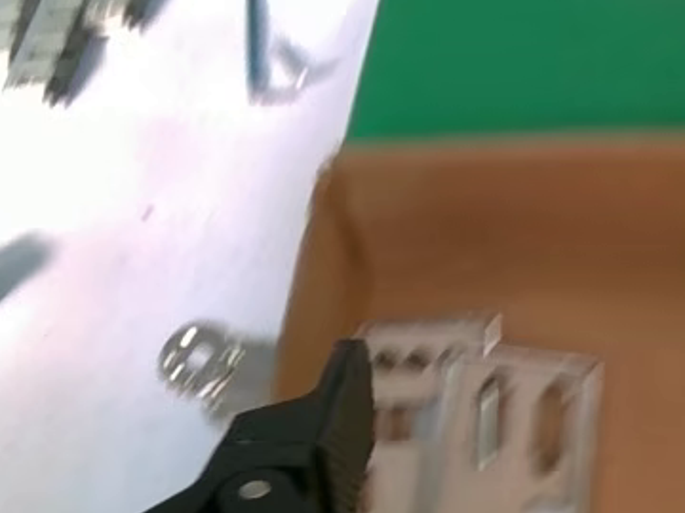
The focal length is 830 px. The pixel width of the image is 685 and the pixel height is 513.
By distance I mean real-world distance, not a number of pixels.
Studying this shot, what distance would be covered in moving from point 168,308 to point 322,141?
13.0 centimetres

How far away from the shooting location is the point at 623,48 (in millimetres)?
334

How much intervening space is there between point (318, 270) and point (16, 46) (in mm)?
418

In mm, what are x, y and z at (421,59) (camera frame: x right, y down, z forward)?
(35, -83, 359)

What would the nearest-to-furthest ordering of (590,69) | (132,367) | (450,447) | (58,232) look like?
(450,447) < (590,69) < (132,367) < (58,232)

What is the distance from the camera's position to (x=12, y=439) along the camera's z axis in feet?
1.45

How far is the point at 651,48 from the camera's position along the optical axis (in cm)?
33.0

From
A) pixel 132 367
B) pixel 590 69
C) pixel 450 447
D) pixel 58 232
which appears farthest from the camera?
pixel 58 232

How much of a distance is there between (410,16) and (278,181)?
14.8 centimetres

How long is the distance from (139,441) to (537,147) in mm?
262

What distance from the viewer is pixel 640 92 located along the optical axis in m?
0.32

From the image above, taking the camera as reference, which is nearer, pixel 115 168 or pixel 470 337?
pixel 470 337

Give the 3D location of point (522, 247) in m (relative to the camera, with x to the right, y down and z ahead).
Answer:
(0.063, -0.003, 0.284)

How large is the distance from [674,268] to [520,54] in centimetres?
12.2

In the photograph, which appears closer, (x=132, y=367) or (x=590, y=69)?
(x=590, y=69)

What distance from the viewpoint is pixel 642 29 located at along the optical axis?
0.34 metres

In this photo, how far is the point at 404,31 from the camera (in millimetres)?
371

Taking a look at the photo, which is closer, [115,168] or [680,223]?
[680,223]

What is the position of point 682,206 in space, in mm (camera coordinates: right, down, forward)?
(108, -17, 253)

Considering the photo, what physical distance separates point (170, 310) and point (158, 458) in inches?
3.28

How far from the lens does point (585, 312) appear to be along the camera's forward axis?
0.28 m

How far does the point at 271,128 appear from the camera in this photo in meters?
0.52

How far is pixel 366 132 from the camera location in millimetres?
348
